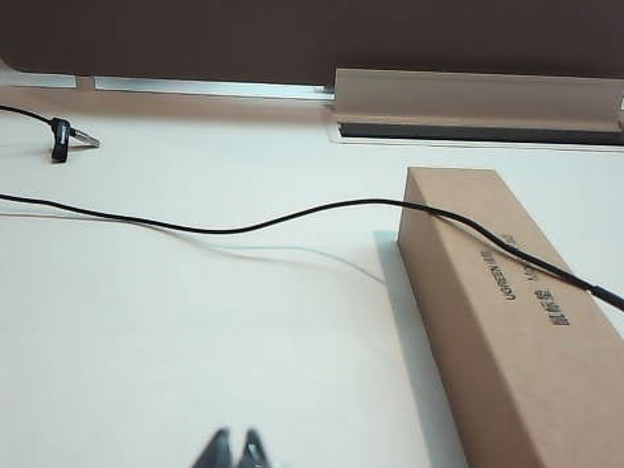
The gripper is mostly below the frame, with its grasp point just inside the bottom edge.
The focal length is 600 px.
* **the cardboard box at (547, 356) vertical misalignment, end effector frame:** down: 10.4 cm
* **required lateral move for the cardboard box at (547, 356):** right
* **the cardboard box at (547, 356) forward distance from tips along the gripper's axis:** 13.7 cm
